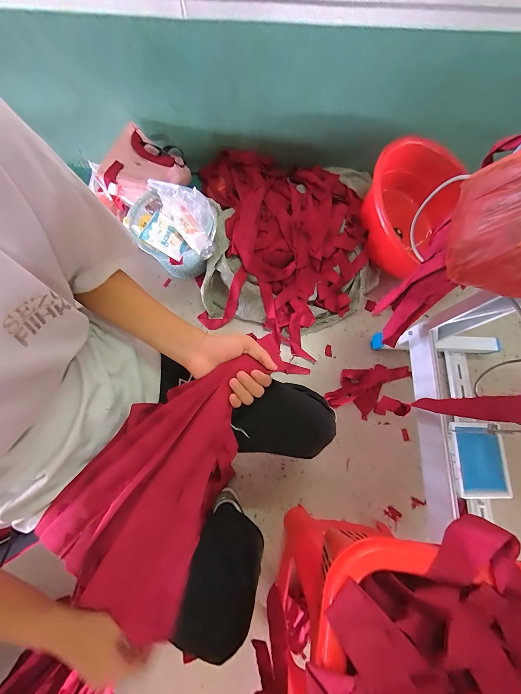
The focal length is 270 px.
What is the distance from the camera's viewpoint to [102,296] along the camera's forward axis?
0.407 m

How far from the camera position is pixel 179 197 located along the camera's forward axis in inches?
33.85

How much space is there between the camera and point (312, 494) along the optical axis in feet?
3.087

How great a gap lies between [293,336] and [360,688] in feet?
2.958

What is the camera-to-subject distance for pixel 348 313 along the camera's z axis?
1082 mm

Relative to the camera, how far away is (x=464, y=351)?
1.027m

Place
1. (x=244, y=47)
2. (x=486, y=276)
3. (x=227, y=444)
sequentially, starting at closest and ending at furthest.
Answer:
(x=486, y=276) → (x=227, y=444) → (x=244, y=47)

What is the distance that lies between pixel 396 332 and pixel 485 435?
51.4 cm

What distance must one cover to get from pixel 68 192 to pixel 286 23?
3.009 ft

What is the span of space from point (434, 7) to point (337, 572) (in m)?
1.288

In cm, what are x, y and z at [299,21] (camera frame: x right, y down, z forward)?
(10.8, -89.0, 74.6)

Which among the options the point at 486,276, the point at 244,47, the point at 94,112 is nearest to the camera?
the point at 486,276

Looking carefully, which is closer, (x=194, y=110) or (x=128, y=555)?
(x=128, y=555)

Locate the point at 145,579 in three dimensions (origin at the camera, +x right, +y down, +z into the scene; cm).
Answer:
(-15.3, 31.0, 36.3)

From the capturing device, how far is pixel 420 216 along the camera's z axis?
43.07 inches

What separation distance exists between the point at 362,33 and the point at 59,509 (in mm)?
1431

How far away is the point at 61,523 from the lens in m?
0.393

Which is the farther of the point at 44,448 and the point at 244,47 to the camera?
the point at 244,47

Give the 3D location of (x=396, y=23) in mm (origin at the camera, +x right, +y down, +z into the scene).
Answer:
(391, -931, 784)

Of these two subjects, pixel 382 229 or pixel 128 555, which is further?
pixel 382 229

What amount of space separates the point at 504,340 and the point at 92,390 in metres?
1.523

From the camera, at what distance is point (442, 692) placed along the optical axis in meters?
0.296

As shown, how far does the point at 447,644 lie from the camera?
30.5cm
